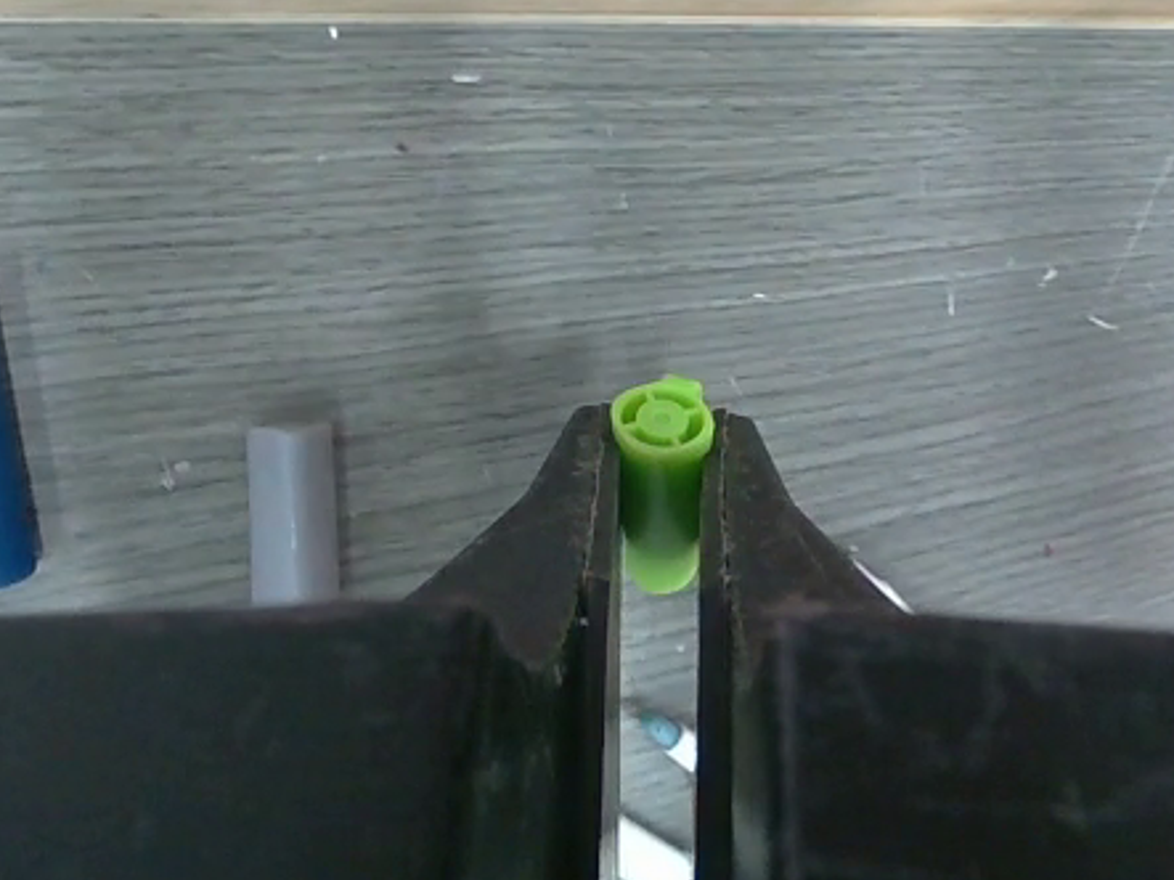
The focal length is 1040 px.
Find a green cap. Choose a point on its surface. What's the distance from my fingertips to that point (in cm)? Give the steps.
Where the fingertips would meet: pixel (653, 437), depth ~ 14.9 cm
Green cap: pixel (663, 422), depth ~ 12.7 cm
Ahead = object depth - fingertip depth = 12.7 - 14.9 = -2.2 cm
Right of the fingertips ~ 0.2 cm
Down from the fingertips ~ -0.4 cm
Total distance = sqrt(ahead**2 + right**2 + down**2) = sqrt((-2.2)**2 + 0.2**2 + (-0.4)**2) = 2.2 cm
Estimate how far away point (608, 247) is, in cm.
18.1
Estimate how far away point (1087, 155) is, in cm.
22.3
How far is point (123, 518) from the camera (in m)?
0.151
